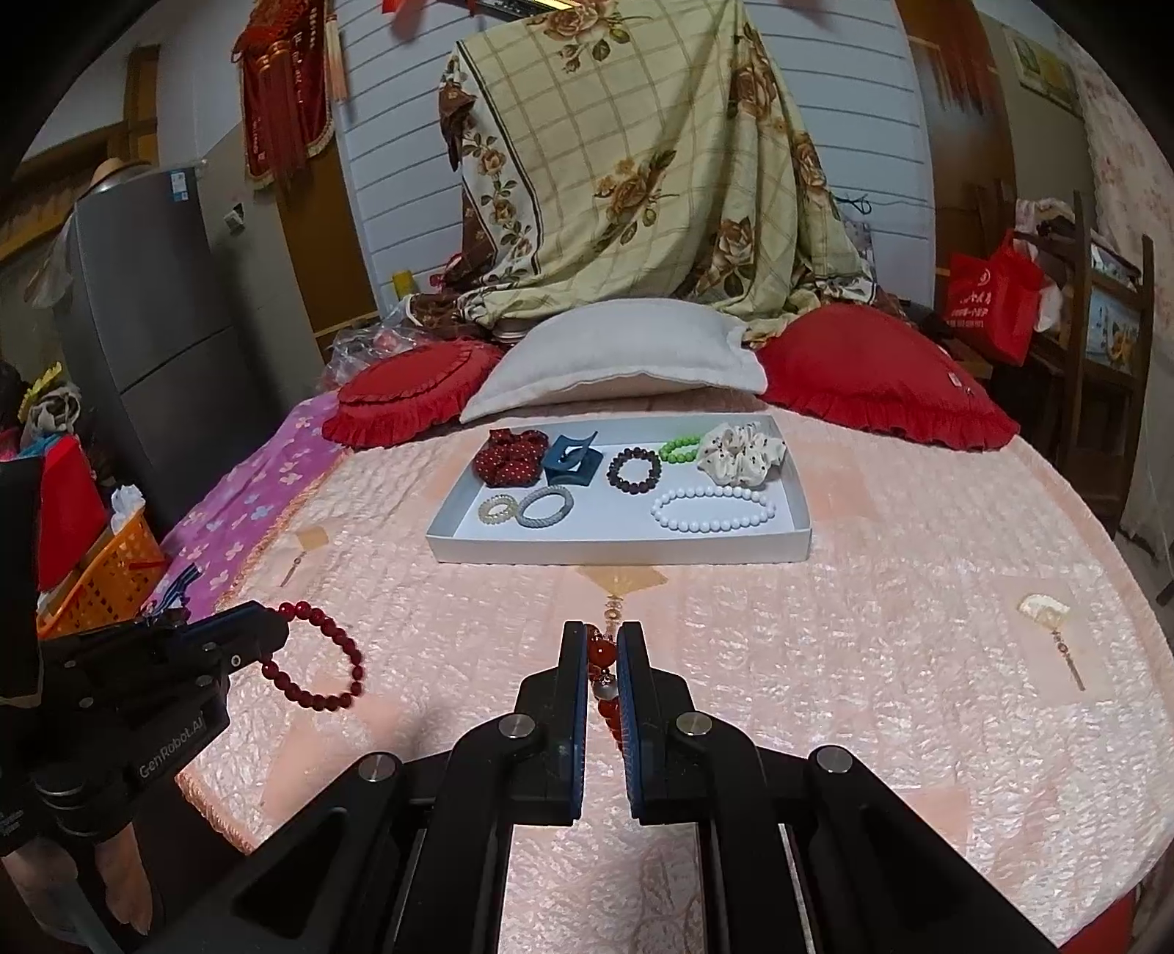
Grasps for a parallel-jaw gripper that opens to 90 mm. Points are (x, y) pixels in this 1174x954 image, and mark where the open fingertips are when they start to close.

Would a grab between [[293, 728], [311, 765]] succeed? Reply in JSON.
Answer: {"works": false, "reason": "finger_hits_object"}

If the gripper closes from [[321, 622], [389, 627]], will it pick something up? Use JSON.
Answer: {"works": false, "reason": "misses"}

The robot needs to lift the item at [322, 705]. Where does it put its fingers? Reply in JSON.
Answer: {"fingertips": [[278, 721], [330, 671]]}

